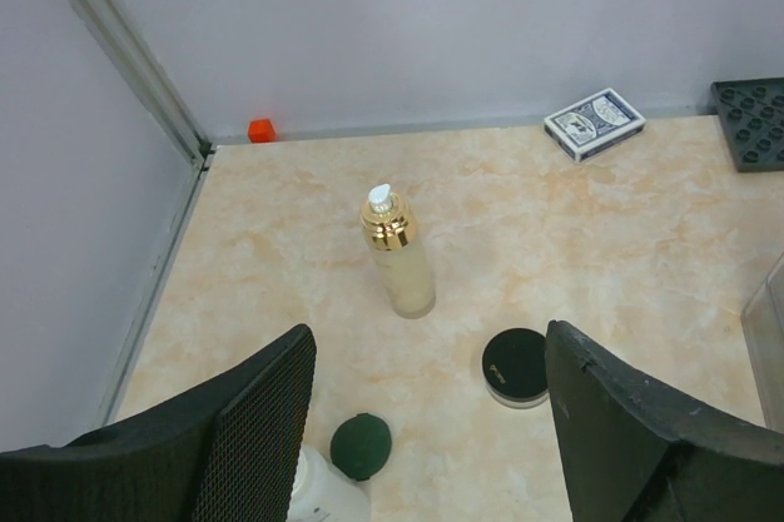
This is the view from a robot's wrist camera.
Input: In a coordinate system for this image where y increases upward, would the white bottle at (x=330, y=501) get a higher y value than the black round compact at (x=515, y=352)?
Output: No
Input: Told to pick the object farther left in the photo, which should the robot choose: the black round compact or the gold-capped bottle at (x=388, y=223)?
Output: The gold-capped bottle
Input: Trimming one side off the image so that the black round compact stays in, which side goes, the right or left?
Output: Left
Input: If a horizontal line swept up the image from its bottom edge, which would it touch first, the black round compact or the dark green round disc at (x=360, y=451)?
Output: The dark green round disc
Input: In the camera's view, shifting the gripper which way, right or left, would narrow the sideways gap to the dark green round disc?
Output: Left
